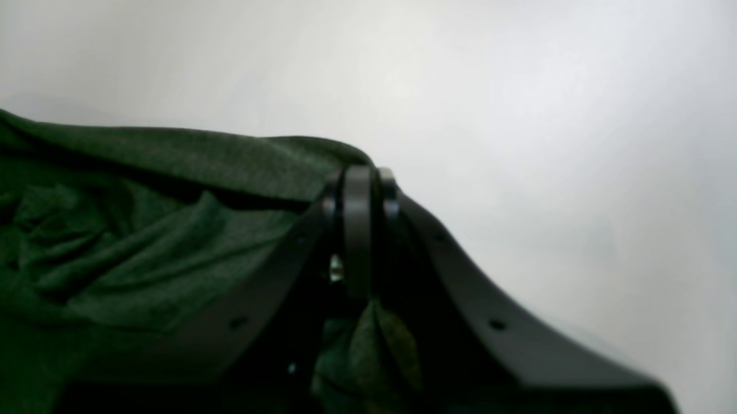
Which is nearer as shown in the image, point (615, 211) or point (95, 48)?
point (615, 211)

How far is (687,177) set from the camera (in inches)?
4.58

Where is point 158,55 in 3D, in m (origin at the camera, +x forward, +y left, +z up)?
(0.156, 0.105, 0.076)

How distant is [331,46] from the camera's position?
0.142 meters

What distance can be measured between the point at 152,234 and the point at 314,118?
85 millimetres

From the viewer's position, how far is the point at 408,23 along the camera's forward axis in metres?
0.139

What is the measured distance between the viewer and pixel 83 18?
16.7 centimetres

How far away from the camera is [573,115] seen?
125 mm

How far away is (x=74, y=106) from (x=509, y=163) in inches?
8.38

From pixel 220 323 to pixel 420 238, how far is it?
4.9 centimetres

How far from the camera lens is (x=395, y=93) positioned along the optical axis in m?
0.136

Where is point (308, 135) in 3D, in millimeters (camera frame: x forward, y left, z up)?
(138, 27, 32)

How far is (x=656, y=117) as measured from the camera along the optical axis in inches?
4.73

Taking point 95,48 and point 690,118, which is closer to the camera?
point 690,118

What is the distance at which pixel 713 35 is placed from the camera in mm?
120

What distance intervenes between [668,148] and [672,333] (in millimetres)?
68

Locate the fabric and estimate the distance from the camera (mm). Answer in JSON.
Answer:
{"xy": [174, 173], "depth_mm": 132}
